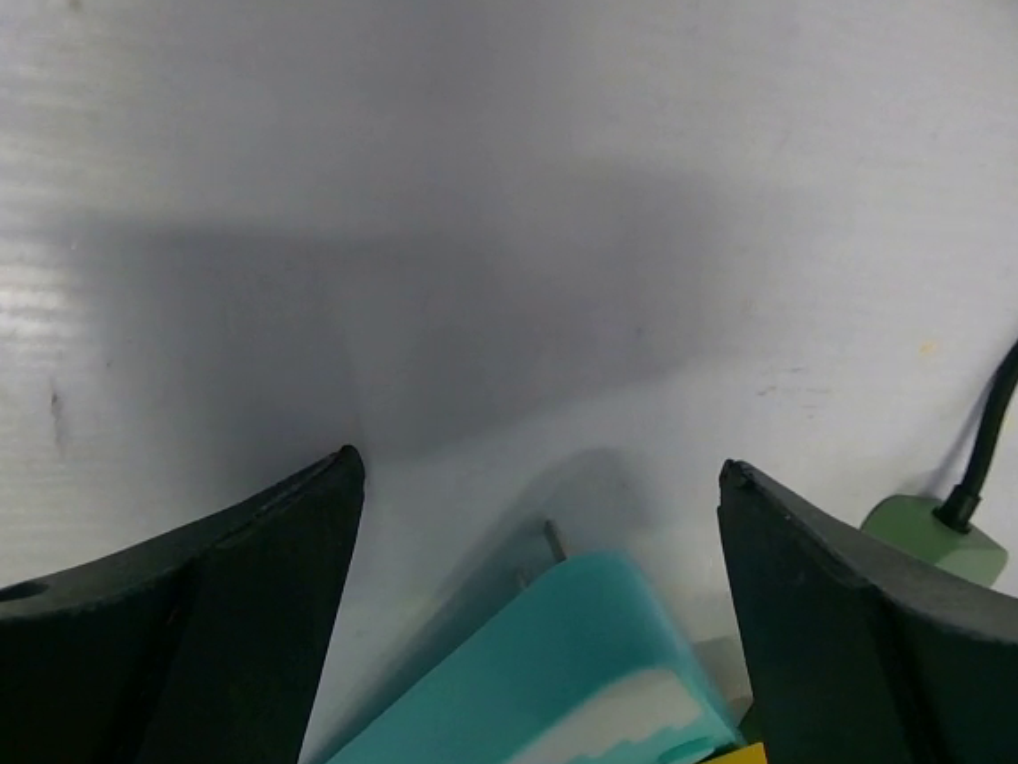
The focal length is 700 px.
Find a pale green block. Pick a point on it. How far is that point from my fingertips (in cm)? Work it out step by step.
Where the fingertips would meet: pixel (539, 472), depth ≈ 14.9 cm
Pale green block: pixel (903, 522), depth ≈ 24.0 cm
Ahead = object depth − fingertip depth = 24.0 − 14.9 = 9.1 cm
Right of the fingertips ≈ 12.3 cm
Down from the fingertips ≈ 2.9 cm
Distance = √(ahead² + right² + down²) = √(9.1² + 12.3² + 2.9²) = 15.6 cm
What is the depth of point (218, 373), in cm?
13.0
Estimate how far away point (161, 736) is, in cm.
7.7
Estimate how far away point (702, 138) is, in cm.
14.8
